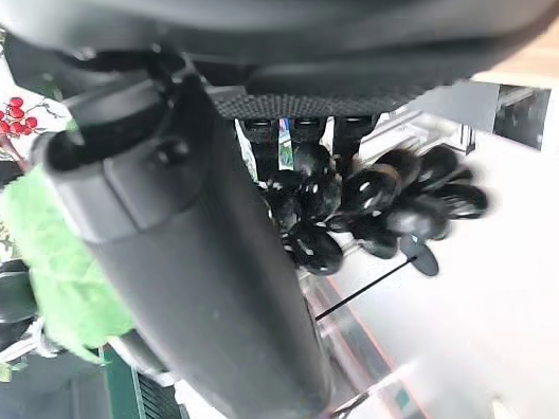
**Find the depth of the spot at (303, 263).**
14.3 centimeters

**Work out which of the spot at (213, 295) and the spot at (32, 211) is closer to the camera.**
The spot at (213, 295)

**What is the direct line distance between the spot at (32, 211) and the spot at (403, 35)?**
15.1 centimeters

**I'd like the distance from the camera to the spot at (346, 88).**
6.7 centimeters

